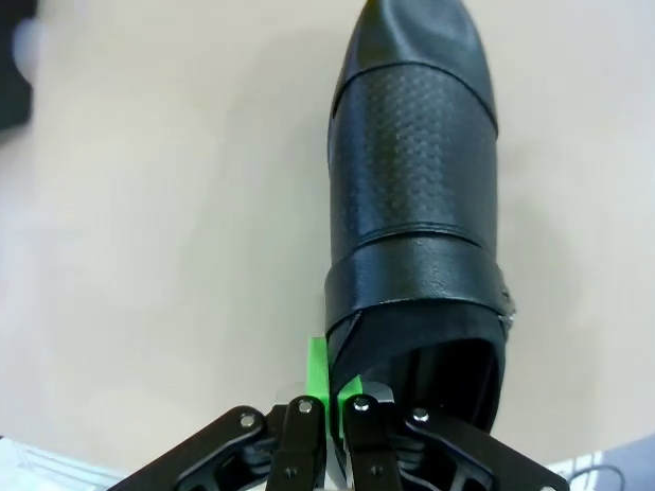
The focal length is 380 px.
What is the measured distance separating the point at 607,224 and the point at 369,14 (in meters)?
0.219

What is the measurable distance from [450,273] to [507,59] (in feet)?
0.637

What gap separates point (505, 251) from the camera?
0.239m

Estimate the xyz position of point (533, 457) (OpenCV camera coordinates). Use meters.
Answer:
(0.171, 0.174, 0.252)

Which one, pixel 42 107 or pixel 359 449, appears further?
pixel 42 107

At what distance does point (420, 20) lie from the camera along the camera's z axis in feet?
0.423

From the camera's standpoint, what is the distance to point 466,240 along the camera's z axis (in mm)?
117

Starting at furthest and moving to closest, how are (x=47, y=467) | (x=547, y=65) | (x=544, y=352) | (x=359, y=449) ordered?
(x=47, y=467)
(x=544, y=352)
(x=547, y=65)
(x=359, y=449)

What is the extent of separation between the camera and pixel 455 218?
0.117m

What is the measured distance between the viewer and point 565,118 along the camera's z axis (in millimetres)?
221

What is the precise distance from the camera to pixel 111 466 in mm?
311

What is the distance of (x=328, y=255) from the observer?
0.835 ft

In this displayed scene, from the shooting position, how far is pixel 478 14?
0.718 feet

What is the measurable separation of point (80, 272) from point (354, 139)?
27.7 cm

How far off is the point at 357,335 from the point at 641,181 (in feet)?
0.853

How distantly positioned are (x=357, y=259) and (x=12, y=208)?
0.366 meters

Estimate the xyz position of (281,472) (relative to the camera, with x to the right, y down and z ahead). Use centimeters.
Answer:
(-1.1, 5.4, 8.0)

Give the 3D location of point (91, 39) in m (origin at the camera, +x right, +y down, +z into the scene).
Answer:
(-0.204, -0.179, 0.256)

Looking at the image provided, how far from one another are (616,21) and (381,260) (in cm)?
29.0

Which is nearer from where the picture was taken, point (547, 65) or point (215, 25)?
point (547, 65)

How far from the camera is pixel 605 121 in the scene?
0.708ft

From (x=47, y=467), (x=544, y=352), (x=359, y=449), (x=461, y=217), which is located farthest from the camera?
(x=47, y=467)

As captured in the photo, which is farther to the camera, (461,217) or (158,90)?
(158,90)
